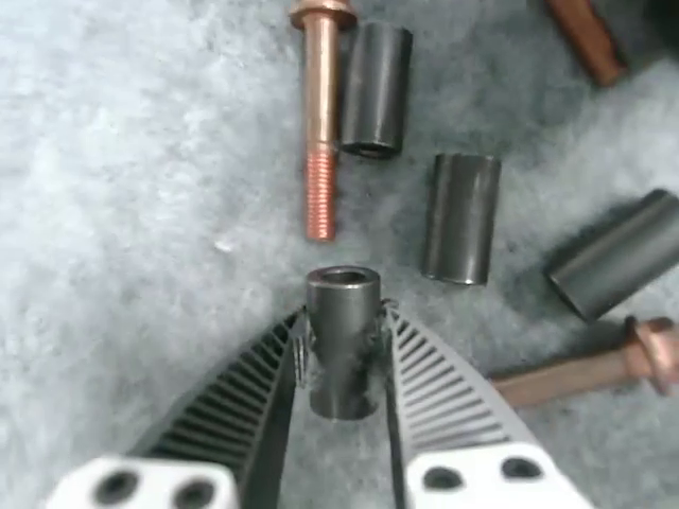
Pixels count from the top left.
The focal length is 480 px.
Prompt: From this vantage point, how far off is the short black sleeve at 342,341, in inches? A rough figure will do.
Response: 5

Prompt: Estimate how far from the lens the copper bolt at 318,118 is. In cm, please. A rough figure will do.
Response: 14

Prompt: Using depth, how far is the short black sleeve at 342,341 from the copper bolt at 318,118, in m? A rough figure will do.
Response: 0.07

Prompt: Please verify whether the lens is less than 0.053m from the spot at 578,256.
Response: no

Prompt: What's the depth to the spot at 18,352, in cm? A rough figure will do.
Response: 18

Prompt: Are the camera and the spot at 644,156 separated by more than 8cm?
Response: yes

